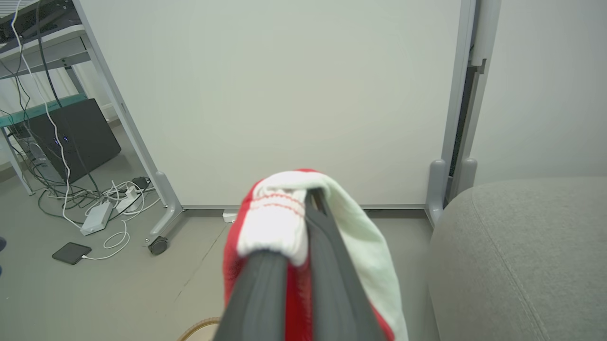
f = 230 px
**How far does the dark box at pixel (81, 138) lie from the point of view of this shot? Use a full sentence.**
Measured from the camera, the dark box at pixel (81, 138) is 64.5 in away.

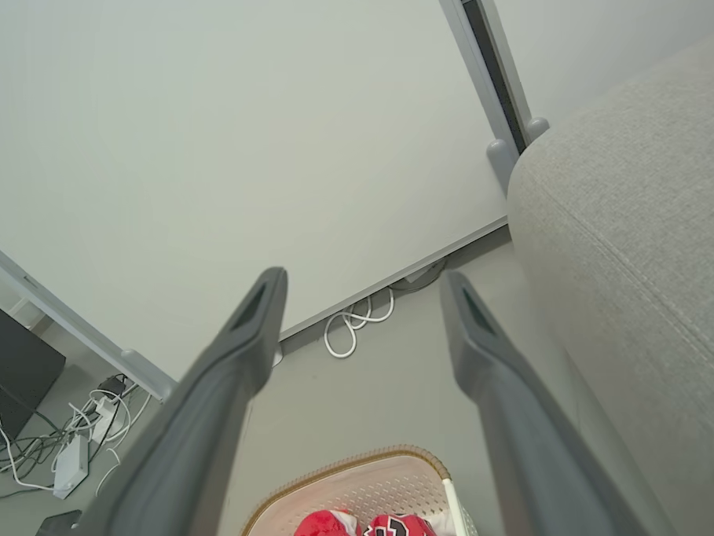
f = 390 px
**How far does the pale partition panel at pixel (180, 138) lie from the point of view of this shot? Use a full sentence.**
Measured from the camera, the pale partition panel at pixel (180, 138) is 26.4 in away.

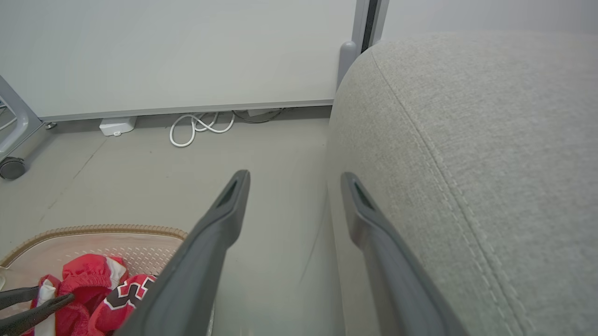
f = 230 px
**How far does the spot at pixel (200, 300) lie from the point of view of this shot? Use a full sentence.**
Measured from the camera, the spot at pixel (200, 300) is 2.4 in away.

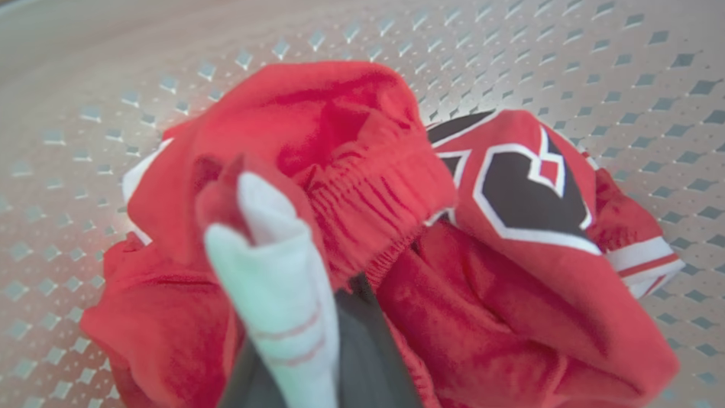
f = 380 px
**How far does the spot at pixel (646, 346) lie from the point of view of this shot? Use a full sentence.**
Measured from the camera, the spot at pixel (646, 346) is 3.5 in away.

